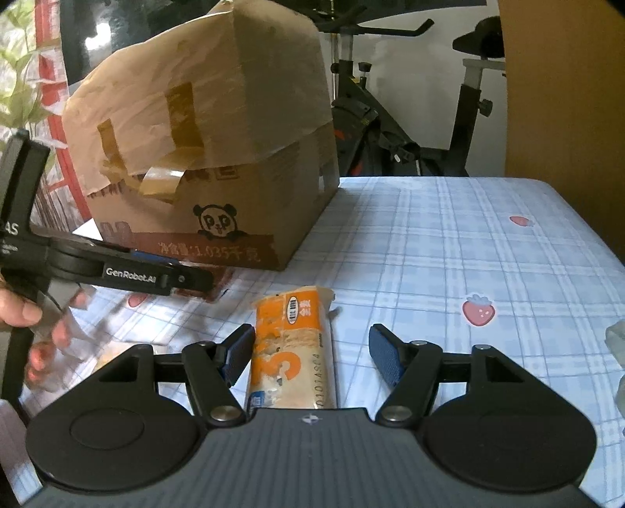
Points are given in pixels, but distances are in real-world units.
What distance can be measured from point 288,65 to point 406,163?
689mm

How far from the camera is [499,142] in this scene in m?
0.87

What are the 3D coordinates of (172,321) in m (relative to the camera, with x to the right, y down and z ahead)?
(-0.112, 0.052, 0.216)

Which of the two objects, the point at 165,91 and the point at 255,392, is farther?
the point at 165,91

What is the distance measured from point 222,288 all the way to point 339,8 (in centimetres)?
175.6

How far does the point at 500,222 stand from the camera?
0.26 m

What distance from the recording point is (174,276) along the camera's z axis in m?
0.17

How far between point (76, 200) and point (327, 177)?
803 millimetres

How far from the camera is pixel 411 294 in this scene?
0.20 meters

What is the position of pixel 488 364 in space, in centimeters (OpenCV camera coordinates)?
(5.6, 3.3, 7.4)

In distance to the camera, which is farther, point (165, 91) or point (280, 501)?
point (165, 91)

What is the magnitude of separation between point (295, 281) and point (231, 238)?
0.222ft

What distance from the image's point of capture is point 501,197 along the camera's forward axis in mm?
311

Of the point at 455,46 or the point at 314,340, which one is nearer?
the point at 314,340

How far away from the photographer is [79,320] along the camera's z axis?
232 mm

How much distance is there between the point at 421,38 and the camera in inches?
35.35

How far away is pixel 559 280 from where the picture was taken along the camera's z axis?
0.570ft

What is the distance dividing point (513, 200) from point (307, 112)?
0.902ft

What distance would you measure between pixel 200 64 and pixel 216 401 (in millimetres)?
204

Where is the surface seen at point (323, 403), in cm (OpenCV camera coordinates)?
(0.5, 5.6, 10.1)

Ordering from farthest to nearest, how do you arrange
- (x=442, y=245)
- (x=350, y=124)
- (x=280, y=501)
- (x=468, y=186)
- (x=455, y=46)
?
(x=350, y=124), (x=455, y=46), (x=468, y=186), (x=442, y=245), (x=280, y=501)

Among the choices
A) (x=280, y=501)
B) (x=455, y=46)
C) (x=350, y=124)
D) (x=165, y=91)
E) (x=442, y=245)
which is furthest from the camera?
(x=350, y=124)

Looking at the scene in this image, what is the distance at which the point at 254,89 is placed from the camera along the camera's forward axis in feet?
0.58
